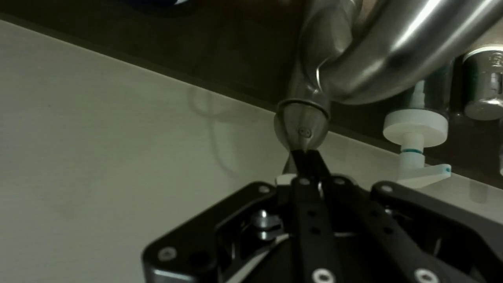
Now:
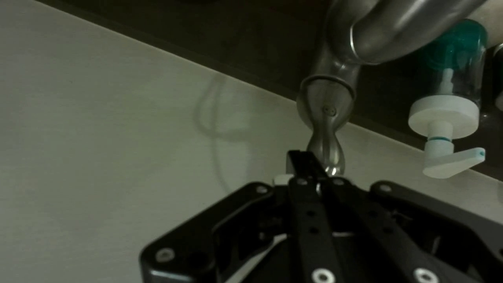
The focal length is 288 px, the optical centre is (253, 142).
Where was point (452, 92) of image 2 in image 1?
[423, 107]
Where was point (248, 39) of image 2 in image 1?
[226, 52]
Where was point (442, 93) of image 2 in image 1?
[413, 107]
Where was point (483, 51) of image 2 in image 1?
[451, 62]
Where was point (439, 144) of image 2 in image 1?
[411, 157]
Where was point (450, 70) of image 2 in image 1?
[421, 81]
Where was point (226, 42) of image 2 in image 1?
[204, 56]
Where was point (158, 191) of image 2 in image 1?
[144, 209]
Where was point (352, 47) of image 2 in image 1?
[320, 84]
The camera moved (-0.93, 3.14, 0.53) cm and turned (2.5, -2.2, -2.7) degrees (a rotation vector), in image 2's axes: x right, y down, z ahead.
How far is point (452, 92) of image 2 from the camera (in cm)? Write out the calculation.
Same point in image 1: (423, 107)
Lens distortion: small
With the camera's turn undone = (423, 107) rotated by (-2.5, 2.2, 2.7) degrees = (439, 127)
Parallax in y = 127 - 92 = 35 px
Pixels from centre = 127 - 142 = -15 px
Depth = (focal length * move down - pixels from centre * move ahead) / parallax = (288 * 3.14 - (-15) * 0.53) / 35 = (904.32 - (-7.95)) / 35 = 912.27 / 35 = 26.1 cm
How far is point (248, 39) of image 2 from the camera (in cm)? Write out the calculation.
Same point in image 1: (226, 52)
Lens distortion: small
With the camera's turn undone = (226, 52) rotated by (-2.5, 2.2, 2.7) degrees = (241, 65)
Parallax in y = 65 - 39 = 26 px
Pixels from centre = 65 - 142 = -77 px
Depth = (focal length * move down - pixels from centre * move ahead) / parallax = (288 * 3.14 - (-77) * 0.53) / 26 = (904.32 - (-40.81)) / 26 = 945.13 / 26 = 36.4 cm
